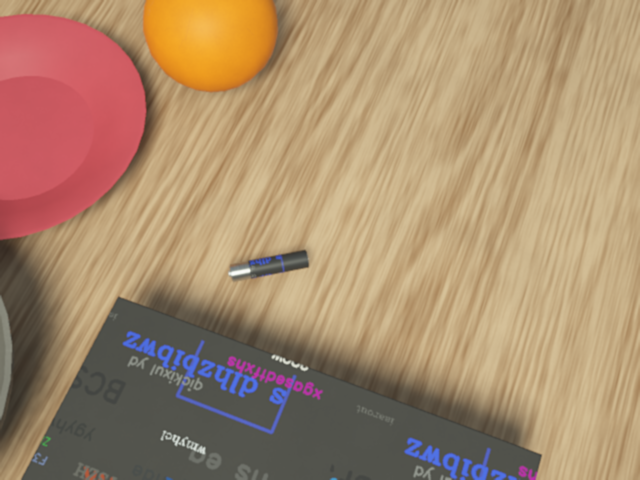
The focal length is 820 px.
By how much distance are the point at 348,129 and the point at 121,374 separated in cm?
21.0

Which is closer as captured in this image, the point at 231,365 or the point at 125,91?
the point at 231,365

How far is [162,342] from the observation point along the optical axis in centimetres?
40.1

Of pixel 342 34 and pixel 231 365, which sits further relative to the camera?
pixel 342 34

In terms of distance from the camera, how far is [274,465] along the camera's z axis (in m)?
0.38

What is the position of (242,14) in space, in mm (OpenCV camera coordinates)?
(-44, -128, 466)

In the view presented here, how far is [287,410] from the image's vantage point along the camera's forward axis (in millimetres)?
386

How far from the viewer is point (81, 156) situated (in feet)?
1.63

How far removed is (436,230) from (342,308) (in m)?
0.07

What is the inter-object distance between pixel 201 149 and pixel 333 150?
8.1 centimetres

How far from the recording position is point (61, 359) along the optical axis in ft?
1.46

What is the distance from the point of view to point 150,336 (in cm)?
40.2

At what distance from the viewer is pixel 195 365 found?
39.6 cm

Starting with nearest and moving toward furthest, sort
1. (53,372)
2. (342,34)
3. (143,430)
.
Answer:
(143,430), (53,372), (342,34)

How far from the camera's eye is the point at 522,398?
0.44m

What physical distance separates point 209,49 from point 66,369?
19.4 cm

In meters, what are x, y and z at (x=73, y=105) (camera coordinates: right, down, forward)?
(-0.154, -0.084, 0.513)

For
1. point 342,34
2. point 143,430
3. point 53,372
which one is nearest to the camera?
point 143,430

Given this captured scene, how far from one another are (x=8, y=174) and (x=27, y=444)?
16.3 centimetres

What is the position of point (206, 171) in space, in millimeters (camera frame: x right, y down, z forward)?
(-68, -41, 497)

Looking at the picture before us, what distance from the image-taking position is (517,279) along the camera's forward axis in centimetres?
46.6

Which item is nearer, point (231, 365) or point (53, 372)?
point (231, 365)

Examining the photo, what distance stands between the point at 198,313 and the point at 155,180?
0.09 meters
